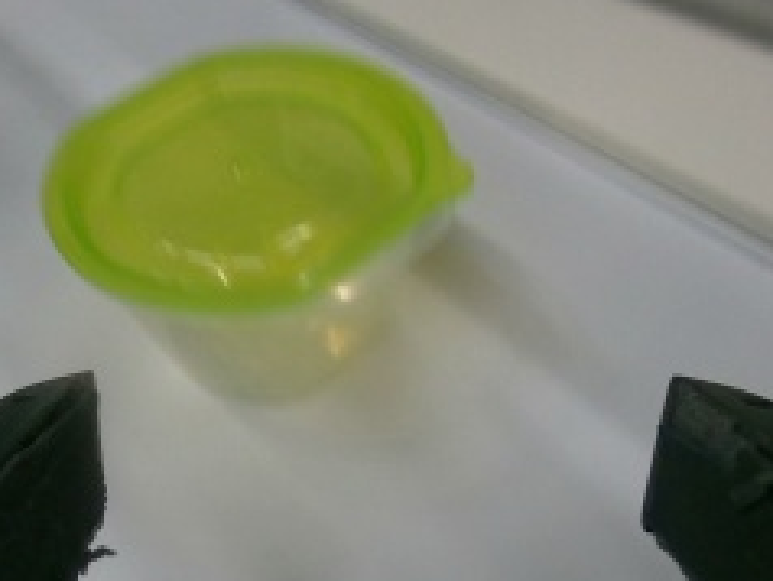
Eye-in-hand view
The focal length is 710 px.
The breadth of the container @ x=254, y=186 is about 99 millimeters.
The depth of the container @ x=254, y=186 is 195 millimeters.
